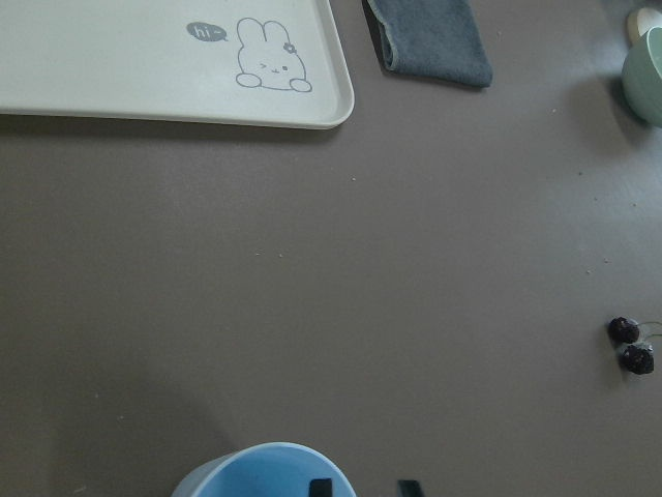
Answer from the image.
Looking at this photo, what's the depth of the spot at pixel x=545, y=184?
46.1 centimetres.
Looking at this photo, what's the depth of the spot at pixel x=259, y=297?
29.5 centimetres.
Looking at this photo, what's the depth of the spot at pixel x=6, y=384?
22.5 centimetres.
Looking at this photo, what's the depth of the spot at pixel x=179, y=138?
30.6 centimetres.
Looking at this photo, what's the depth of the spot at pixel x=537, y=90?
50.8 centimetres.
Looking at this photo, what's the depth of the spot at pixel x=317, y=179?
34.3 centimetres.
